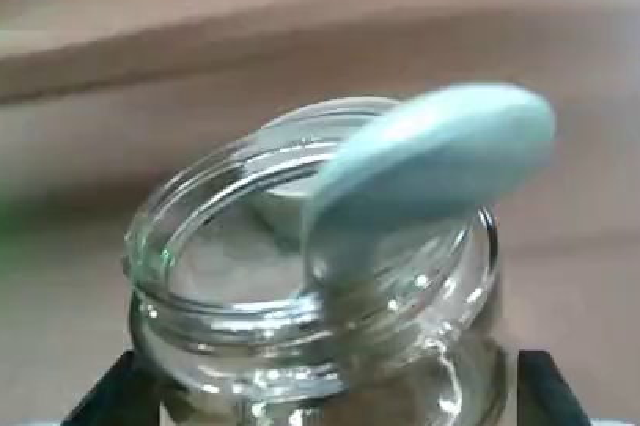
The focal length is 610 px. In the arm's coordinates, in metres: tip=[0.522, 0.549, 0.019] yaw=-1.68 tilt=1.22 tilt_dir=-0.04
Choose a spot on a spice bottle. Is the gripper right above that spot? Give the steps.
Spice bottle: pixel (315, 385)
Where the gripper would land: (343, 357)
Offset right in the picture ~ 0.000 m
Offset up in the picture ~ -0.028 m
Picture right, in the arm's axes = (cos(yaw), sin(yaw)) = (cos(-1.68), sin(-1.68)) = (-0.109, -0.994)
Picture up, in the arm's axes = (-sin(yaw), cos(yaw)) = (0.994, -0.109)
Move = offset right * picture right + offset up * picture up = 0.000 * (-0.109, -0.994) + (-0.028) * (0.994, -0.109) = (-0.028, 0.003) m
Goal = tip + move = (0.522, 0.549) + (-0.028, 0.003) = (0.494, 0.552) m
Distance to move = sqrt((-0.028)**2 + 0.003**2) = 0.028 m
Lined up (within 0.02 m)? 0.028 >= 0.02, so no
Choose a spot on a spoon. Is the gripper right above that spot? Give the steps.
Spoon: pixel (423, 157)
Where the gripper would land: (343, 357)
Offset right in the picture ~ 0.029 m
Offset up in the picture ~ -0.005 m, ignoring height (the point only appears above the landing spot because of the viewpoint)
Picture right, in the arm's axes = (cos(yaw), sin(yaw)) = (cos(-1.68), sin(-1.68)) = (-0.109, -0.994)
Picture up, in the arm's axes = (-sin(yaw), cos(yaw)) = (0.994, -0.109)
Move = offset right * picture right + offset up * picture up = 0.029 * (-0.109, -0.994) + (-0.005) * (0.994, -0.109) = (-0.008, -0.028) m
Goal = tip + move = (0.522, 0.549) + (-0.008, -0.028) = (0.514, 0.521) m
Distance to move = sqrt((-0.008)**2 + (-0.028)**2) = 0.029 m
Lined up (within 0.02 m)? 0.029 >= 0.02, so no
